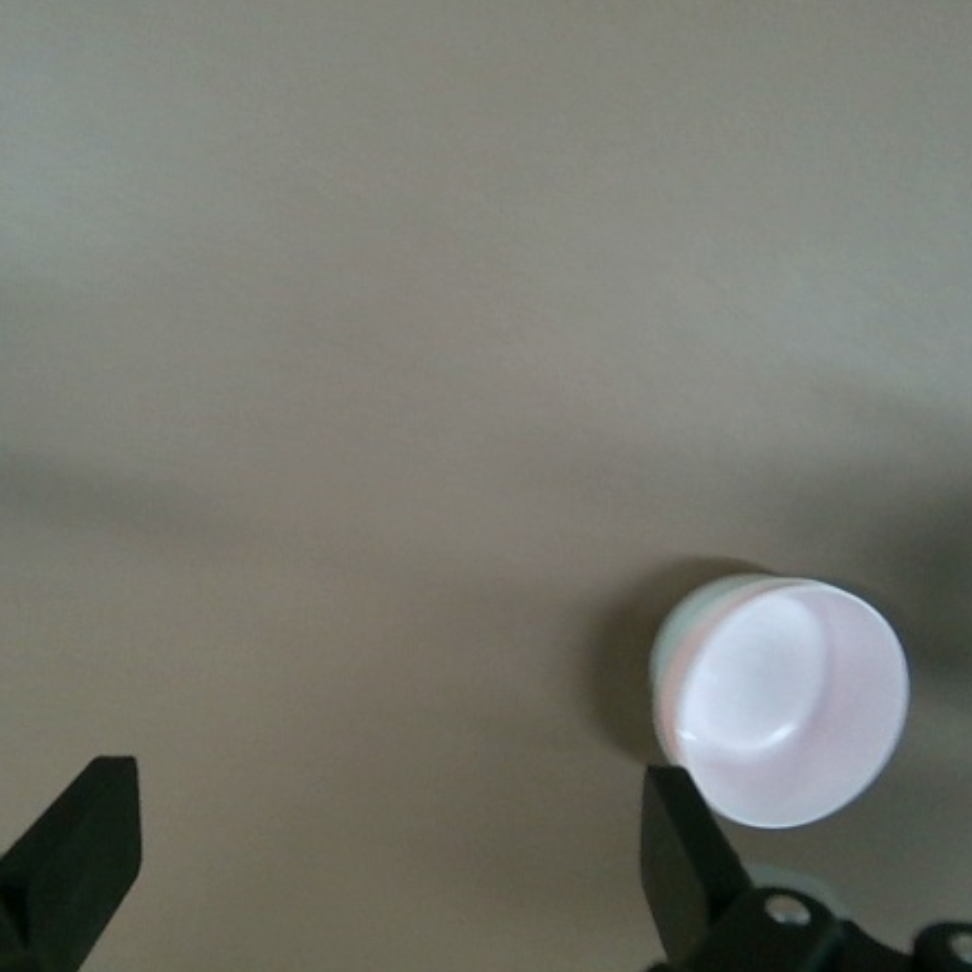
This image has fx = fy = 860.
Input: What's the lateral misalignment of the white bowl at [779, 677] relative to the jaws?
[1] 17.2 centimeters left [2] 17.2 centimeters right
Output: 2
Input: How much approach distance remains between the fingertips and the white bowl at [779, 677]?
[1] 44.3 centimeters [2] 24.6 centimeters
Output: 2
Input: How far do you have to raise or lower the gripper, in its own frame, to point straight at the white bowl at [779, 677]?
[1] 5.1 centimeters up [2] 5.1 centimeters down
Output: 2
